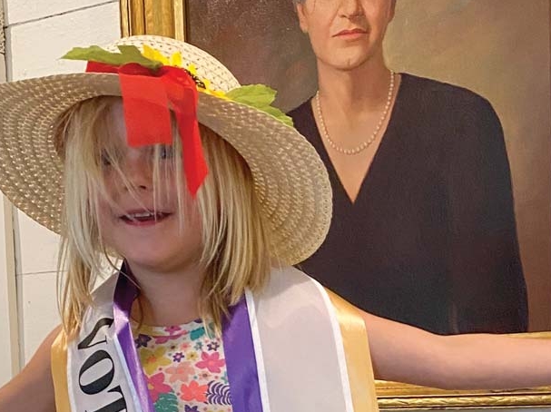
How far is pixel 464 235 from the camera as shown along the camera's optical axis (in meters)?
1.15

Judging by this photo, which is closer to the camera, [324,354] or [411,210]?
[324,354]

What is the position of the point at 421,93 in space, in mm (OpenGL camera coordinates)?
(193, 149, -1183)

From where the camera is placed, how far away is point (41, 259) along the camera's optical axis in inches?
57.6

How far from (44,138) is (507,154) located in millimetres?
571

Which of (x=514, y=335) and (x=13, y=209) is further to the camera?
(x=13, y=209)

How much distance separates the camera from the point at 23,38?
1487mm

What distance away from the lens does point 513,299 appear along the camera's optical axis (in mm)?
1130

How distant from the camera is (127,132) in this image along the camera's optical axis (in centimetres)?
81

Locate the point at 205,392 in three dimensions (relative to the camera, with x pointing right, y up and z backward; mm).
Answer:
(-75, -199, -959)

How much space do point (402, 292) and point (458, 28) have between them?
1.16 ft

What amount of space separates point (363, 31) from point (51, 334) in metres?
0.57

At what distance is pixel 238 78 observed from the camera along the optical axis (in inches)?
51.3

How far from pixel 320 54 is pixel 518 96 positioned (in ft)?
0.91

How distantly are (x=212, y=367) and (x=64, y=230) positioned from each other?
22cm

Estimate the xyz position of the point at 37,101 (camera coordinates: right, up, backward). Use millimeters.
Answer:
(-254, 112, -950)

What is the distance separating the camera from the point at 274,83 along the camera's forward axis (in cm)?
127

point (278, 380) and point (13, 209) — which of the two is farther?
point (13, 209)

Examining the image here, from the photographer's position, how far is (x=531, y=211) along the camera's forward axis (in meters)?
1.12

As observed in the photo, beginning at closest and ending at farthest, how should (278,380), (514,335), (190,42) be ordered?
(278,380) < (514,335) < (190,42)

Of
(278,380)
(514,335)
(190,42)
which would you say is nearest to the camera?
(278,380)

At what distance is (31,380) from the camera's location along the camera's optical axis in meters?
1.05

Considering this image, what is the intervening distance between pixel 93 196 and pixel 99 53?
150 mm
